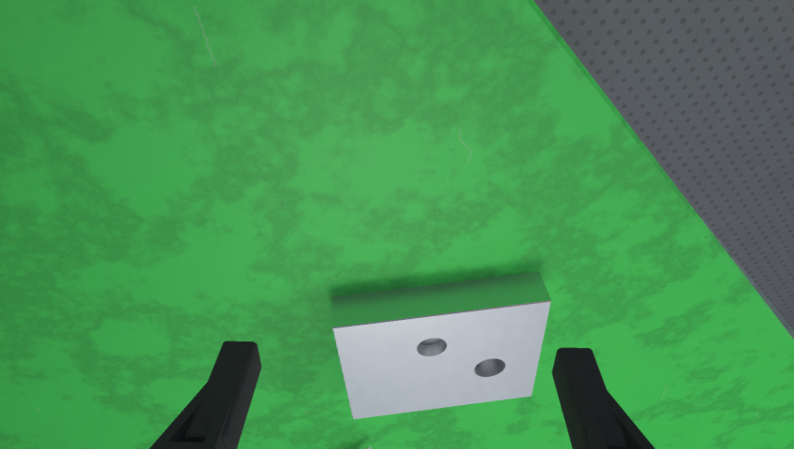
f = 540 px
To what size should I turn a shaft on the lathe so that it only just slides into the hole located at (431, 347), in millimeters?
Approximately 17 mm.

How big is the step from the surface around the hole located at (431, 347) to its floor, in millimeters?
Approximately 8 mm.

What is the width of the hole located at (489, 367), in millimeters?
Approximately 19 mm.

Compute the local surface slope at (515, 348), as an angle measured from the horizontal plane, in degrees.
Approximately 0°.

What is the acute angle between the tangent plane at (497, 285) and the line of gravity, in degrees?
Approximately 0°.

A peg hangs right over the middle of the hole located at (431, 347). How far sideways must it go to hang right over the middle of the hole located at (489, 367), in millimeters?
Approximately 45 mm.

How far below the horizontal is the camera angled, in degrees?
Approximately 48°.

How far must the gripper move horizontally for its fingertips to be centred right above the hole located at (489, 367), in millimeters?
Approximately 162 mm.

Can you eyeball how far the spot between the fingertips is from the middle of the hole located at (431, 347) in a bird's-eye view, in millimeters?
Approximately 126 mm.

